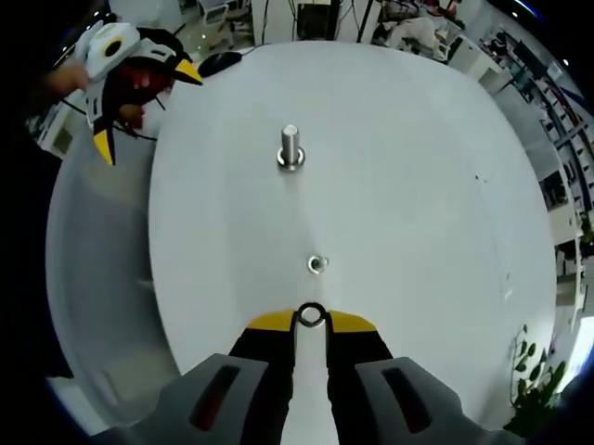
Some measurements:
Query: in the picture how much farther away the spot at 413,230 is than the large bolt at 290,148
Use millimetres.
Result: It's 32 millimetres deeper.
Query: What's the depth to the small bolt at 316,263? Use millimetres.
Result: It's about 222 millimetres away.
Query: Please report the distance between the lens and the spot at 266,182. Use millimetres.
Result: Roughly 245 millimetres from the viewpoint.
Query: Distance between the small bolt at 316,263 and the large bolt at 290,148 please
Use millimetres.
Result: 133 millimetres
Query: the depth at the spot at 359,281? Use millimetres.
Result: Its depth is about 220 millimetres.
